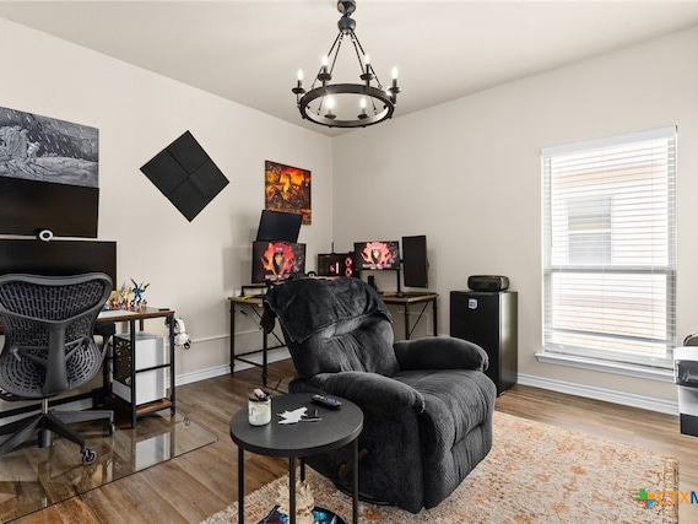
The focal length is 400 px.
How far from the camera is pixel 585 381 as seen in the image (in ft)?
10.9

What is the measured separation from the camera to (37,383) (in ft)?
7.19

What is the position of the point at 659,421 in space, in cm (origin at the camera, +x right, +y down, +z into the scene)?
(219, 113, 280)

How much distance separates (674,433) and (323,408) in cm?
250

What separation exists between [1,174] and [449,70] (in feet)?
11.5

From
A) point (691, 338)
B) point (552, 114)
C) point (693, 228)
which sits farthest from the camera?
point (552, 114)

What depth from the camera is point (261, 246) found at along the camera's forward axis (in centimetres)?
394

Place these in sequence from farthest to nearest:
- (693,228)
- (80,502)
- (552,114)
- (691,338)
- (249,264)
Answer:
(249,264)
(552,114)
(693,228)
(691,338)
(80,502)

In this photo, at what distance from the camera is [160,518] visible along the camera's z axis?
1.78 metres

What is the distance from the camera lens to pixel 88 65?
10.2 feet

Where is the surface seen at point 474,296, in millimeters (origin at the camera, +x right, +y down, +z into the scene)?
(1111, 305, 3517)

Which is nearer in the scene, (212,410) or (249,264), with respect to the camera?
(212,410)

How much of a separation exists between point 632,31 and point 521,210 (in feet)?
4.93

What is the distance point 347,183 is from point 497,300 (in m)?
2.53

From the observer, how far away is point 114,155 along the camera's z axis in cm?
326

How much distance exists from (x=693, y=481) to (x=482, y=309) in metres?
1.69

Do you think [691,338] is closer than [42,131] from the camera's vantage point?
Yes

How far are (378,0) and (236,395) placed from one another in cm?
318

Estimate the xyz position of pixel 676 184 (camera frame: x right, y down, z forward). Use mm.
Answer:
(2398, -565, 2908)

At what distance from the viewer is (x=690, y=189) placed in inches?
112

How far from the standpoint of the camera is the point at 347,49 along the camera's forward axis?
10.2 ft

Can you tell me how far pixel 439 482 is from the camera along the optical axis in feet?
5.59

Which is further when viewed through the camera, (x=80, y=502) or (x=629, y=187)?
(x=629, y=187)
